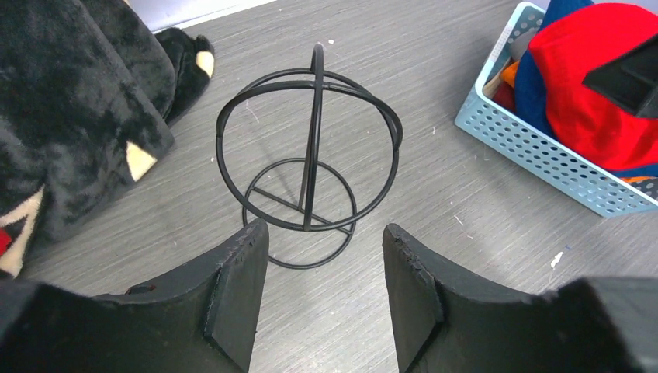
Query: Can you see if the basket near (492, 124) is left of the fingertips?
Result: No
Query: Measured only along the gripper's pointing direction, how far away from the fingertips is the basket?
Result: Around 0.280 metres forward.
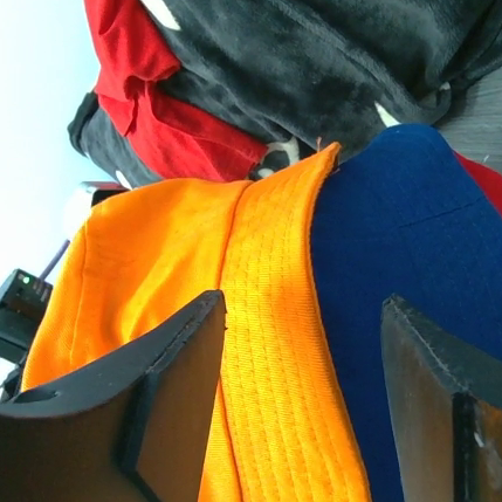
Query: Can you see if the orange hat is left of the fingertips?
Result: Yes
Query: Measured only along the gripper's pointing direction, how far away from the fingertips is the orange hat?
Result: Around 0.046 metres forward.
